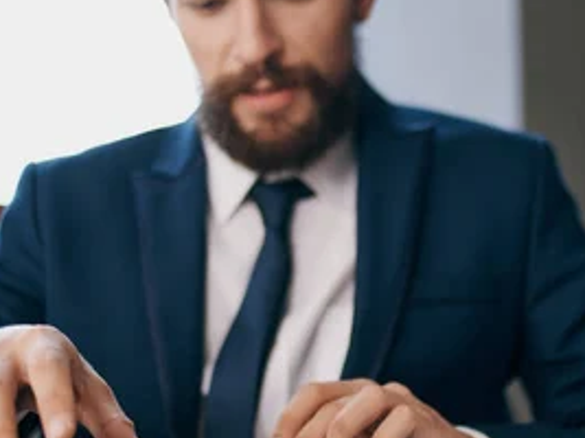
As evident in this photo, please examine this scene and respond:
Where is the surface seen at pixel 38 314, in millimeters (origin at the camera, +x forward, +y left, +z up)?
(1580, 303, -114)

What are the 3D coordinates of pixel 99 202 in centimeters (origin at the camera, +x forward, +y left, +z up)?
(157, 23, 2)

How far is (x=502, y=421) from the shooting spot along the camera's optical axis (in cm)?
159

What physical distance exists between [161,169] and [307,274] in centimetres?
23

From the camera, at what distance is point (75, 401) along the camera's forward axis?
43.1 inches

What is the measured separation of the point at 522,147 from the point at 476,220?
0.14 m

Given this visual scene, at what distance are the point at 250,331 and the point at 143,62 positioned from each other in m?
1.10

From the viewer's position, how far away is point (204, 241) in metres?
1.52

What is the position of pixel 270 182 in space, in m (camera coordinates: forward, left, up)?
(1.56, 0.03, 0.04)

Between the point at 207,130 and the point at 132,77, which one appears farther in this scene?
the point at 132,77

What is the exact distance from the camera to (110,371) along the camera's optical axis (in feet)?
4.83

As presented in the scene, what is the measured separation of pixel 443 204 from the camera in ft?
5.23

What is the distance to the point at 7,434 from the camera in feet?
3.20

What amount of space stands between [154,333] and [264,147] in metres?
0.27

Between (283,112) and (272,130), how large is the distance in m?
0.03

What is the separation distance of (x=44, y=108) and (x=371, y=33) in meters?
0.77

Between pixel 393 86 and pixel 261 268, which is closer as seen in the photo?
pixel 261 268

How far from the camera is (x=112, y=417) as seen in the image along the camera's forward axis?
1.15m

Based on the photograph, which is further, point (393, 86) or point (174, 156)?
point (393, 86)

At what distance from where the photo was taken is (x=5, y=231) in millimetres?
1585

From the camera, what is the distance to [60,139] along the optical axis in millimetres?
2353
